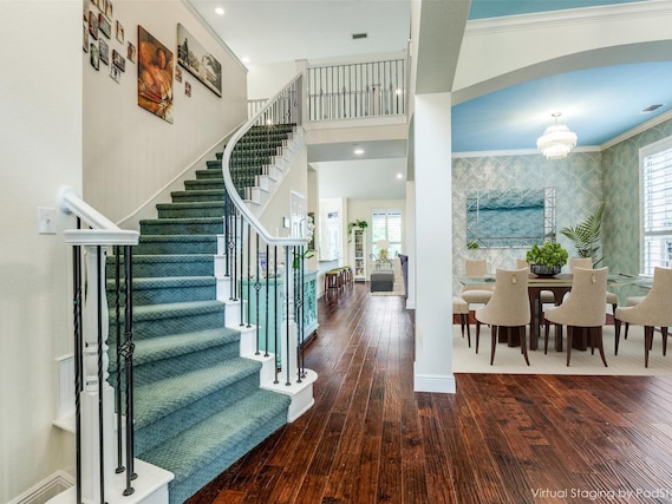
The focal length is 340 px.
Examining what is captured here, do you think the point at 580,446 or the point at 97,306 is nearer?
the point at 97,306

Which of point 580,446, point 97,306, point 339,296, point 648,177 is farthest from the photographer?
point 339,296

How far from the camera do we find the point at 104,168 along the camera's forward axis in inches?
127

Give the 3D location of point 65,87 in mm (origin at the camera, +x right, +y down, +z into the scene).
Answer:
(-1267, -771, 1639)

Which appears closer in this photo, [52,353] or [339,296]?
[52,353]

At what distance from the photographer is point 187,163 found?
441 cm

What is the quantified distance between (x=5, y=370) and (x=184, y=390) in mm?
760

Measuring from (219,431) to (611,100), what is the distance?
17.4 ft

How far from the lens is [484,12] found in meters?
2.68

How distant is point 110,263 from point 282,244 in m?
1.49

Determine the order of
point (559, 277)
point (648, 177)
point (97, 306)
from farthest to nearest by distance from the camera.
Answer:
point (648, 177) > point (559, 277) > point (97, 306)

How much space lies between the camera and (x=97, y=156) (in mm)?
3149

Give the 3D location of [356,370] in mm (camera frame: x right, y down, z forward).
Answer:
(197, 1127, 3243)

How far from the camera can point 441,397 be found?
104 inches

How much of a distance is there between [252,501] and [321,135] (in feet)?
16.9

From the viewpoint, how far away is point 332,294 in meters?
8.44

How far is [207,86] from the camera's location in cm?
479

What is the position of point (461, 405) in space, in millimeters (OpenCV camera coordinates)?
(935, 1142, 2503)

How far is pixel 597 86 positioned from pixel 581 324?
2.62m

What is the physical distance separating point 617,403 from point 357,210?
34.1ft

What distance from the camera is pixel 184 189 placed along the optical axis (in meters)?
4.30

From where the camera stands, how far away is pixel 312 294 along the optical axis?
467 centimetres

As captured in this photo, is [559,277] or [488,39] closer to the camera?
[488,39]
